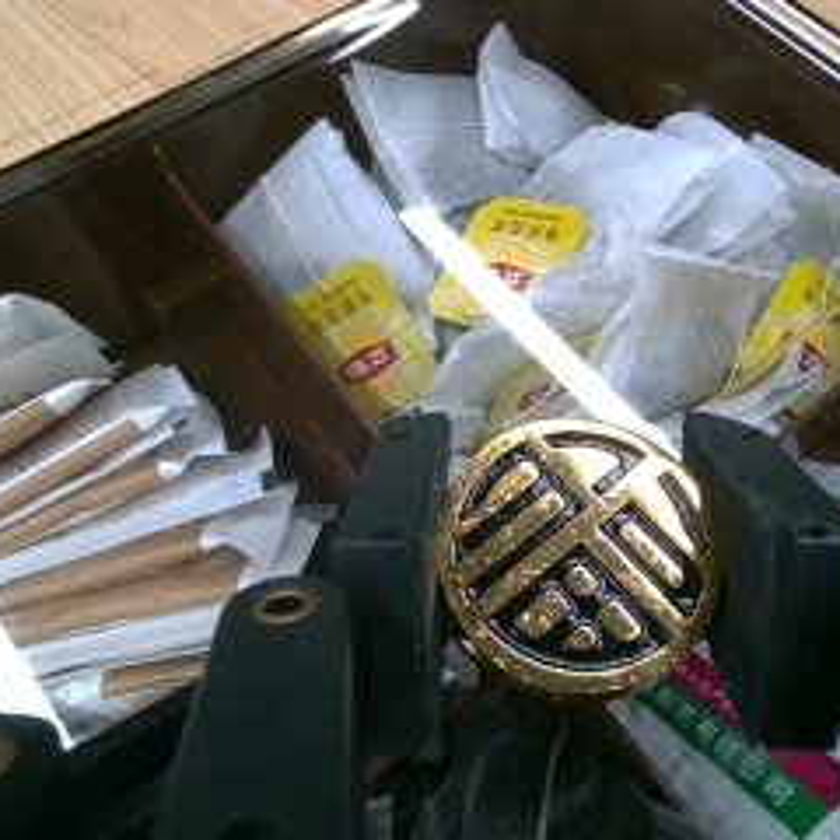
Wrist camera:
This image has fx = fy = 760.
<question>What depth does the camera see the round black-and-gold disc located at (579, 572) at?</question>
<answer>It's about 8.1cm away.</answer>
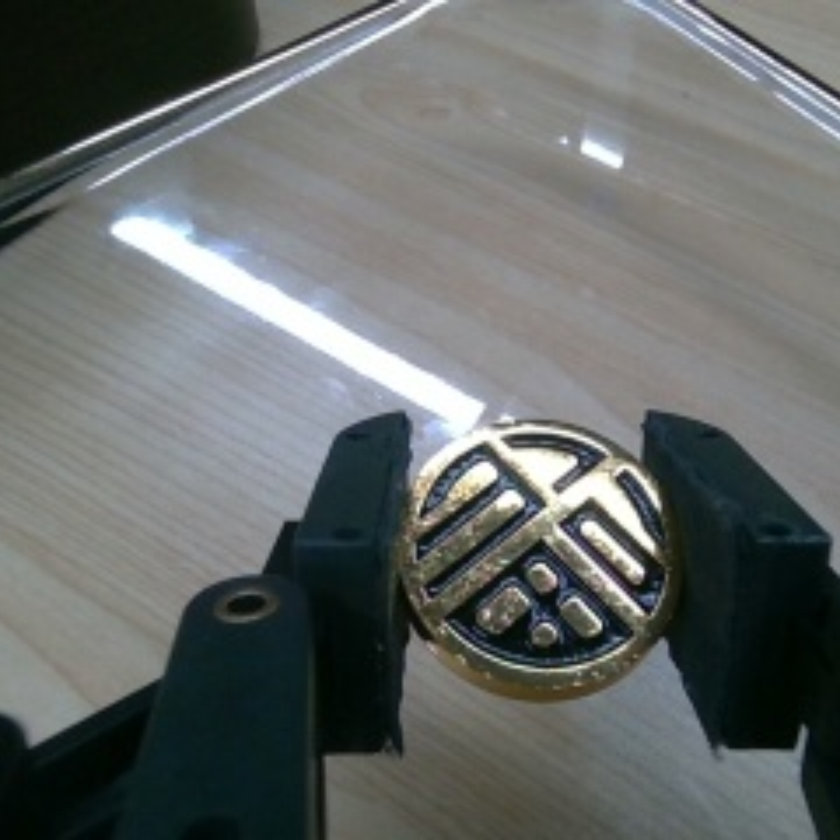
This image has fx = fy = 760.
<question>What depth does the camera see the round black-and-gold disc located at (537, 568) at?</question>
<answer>It's about 7.9cm away.</answer>
